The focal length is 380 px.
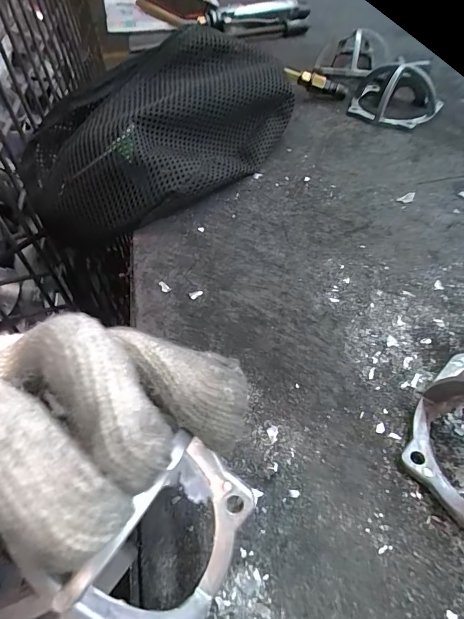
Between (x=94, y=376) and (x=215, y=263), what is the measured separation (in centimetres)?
15.5

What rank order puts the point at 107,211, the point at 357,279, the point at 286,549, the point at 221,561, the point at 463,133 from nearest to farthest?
1. the point at 221,561
2. the point at 286,549
3. the point at 357,279
4. the point at 107,211
5. the point at 463,133

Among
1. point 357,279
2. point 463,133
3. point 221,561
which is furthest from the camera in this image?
point 463,133

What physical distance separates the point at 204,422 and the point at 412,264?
19.2 centimetres

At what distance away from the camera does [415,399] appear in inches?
7.47

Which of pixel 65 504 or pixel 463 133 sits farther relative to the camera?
pixel 463 133

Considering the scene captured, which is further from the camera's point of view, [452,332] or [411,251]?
[411,251]

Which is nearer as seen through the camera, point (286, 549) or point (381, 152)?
point (286, 549)

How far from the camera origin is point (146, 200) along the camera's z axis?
26.7 cm

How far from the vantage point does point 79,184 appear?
0.282 metres

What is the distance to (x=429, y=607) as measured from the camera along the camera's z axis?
5.49 inches

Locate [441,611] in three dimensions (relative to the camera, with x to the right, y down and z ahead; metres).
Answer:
(0.076, 0.109, 0.139)

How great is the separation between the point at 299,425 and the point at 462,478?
0.072 m

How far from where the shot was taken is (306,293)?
238mm

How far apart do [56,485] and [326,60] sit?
538 millimetres

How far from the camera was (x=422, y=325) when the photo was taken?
219 mm

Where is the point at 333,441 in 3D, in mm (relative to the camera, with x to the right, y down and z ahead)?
(47, 61, 180)

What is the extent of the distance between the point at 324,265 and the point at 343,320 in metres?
0.046

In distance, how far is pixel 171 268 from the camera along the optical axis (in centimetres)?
25.1

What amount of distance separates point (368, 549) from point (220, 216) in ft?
0.727

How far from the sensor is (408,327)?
219 mm

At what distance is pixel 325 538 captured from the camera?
0.154 meters

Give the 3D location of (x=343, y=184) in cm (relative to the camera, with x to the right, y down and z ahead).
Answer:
(9.0, -10.1, 31.1)
